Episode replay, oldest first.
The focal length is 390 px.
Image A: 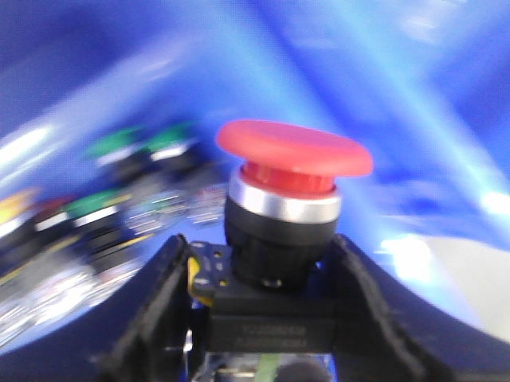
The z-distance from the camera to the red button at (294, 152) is 9.0 cm.
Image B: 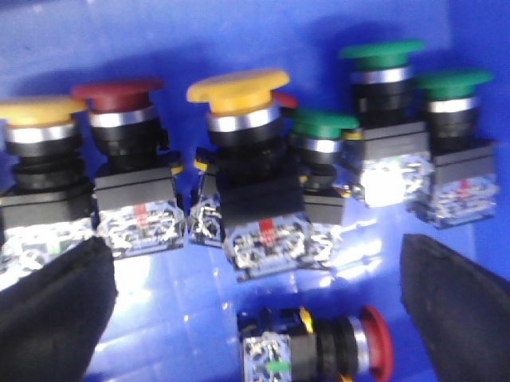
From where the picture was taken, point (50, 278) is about 8.8 cm away.
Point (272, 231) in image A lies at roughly 9.1 cm from the camera.
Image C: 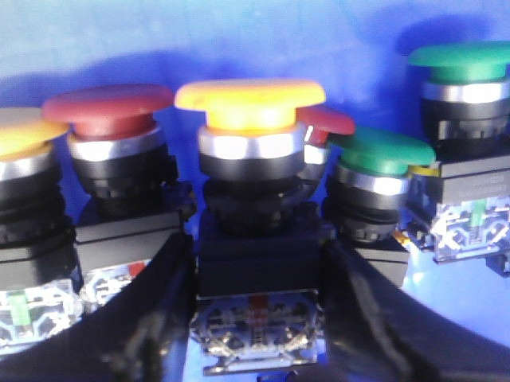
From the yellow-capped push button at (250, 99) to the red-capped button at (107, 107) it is 4.2 cm.
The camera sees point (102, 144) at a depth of 11.5 cm.
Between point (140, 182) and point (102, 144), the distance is 1.6 cm.
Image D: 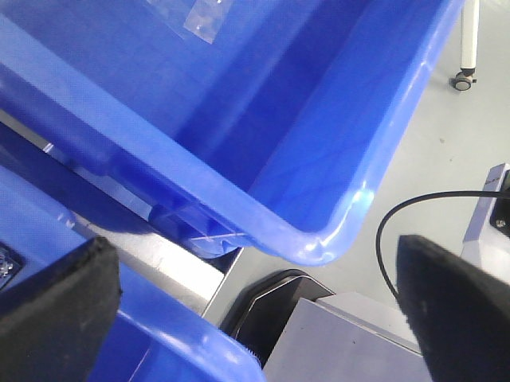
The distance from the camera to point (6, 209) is 13.7 cm.
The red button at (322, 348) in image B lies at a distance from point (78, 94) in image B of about 16.9 cm.
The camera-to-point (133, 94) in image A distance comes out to 30.5 cm.
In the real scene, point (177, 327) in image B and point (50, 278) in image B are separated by 14.2 cm, point to point.
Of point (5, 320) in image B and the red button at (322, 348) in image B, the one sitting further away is the red button at (322, 348) in image B.
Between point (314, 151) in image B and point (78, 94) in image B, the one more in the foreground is point (78, 94) in image B.
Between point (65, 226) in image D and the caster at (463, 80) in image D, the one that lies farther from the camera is the caster at (463, 80) in image D.
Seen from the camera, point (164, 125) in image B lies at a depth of 20.0 cm.
